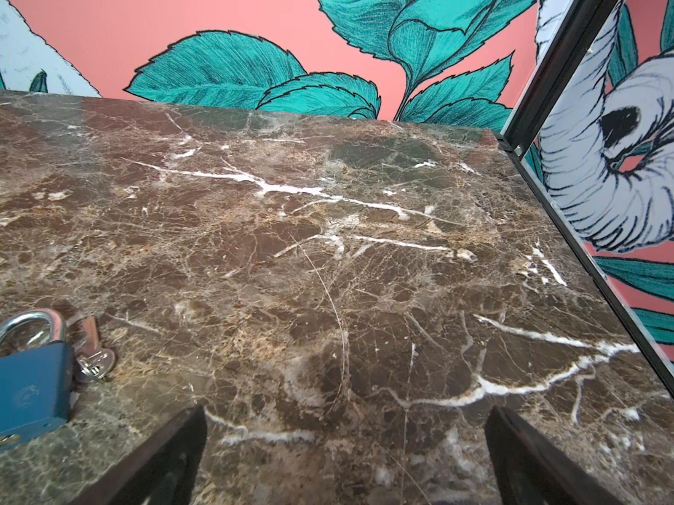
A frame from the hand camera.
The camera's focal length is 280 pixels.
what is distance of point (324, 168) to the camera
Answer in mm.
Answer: About 300 mm
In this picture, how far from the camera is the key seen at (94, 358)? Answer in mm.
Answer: About 163 mm
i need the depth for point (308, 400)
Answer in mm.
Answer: About 160 mm
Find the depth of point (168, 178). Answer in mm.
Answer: About 271 mm
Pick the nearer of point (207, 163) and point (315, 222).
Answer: Point (315, 222)
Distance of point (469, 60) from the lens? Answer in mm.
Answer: About 368 mm
